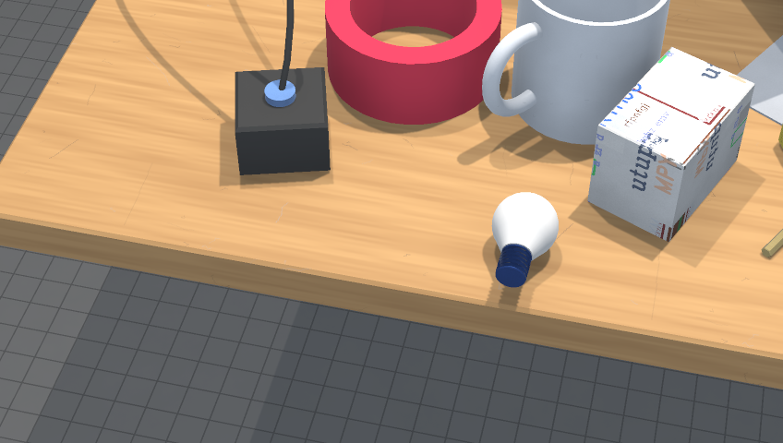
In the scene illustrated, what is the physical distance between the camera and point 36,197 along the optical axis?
0.829m

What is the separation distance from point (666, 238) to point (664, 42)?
169mm

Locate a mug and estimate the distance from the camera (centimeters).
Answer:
(574,62), 81.1 centimeters

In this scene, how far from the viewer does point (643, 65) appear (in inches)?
32.43

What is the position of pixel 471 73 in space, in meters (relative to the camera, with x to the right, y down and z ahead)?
(0.047, -0.087, 0.854)

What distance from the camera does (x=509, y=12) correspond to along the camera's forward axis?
938mm

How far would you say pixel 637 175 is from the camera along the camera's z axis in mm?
785

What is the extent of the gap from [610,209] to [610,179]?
22 millimetres

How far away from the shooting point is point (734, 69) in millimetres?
900

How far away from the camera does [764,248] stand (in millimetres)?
794

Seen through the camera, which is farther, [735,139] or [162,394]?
[162,394]

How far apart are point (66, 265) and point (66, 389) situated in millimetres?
200

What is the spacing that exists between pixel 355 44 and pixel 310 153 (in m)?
0.070

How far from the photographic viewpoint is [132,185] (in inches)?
32.89

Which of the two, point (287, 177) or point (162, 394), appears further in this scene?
point (162, 394)

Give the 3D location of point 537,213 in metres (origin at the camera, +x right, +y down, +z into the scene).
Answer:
(0.078, -0.004, 0.772)

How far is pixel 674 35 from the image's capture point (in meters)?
0.922

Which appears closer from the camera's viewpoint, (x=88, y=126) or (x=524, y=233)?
(x=524, y=233)
